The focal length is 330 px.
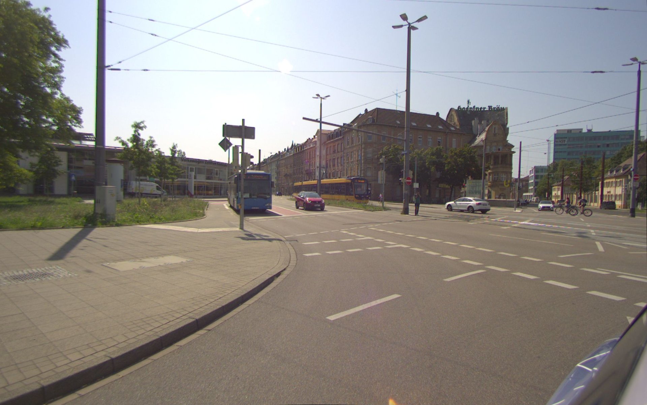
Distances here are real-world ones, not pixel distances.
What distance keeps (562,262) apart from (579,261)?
0.47m

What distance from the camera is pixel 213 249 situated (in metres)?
8.74

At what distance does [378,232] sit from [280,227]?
451cm

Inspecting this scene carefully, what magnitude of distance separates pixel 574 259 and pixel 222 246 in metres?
8.88

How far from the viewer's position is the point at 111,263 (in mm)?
6707

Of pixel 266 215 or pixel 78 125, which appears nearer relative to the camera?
pixel 266 215

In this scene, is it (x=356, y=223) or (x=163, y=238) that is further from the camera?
(x=356, y=223)

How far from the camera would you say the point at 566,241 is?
11.1 meters

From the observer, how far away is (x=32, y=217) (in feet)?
37.7

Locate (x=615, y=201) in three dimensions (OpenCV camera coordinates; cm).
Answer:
(6291, 71, 7090)

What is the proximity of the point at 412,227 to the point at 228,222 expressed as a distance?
343 inches

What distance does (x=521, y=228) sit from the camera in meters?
15.4

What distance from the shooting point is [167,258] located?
291 inches

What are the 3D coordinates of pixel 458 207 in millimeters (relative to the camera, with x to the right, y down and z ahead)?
(13798, 853, 33246)

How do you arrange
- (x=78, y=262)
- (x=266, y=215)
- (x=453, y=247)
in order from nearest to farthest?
(x=78, y=262) < (x=453, y=247) < (x=266, y=215)

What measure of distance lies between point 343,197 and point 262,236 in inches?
1231

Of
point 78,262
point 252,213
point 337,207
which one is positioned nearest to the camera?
point 78,262

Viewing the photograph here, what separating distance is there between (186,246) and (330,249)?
12.6 feet

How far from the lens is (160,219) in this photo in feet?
47.5

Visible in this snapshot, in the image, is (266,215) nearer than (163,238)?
No

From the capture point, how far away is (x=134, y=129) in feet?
70.8

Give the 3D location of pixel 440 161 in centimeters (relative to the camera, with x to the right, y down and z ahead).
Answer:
(2581, -753, 7119)

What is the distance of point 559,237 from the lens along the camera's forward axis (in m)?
12.3
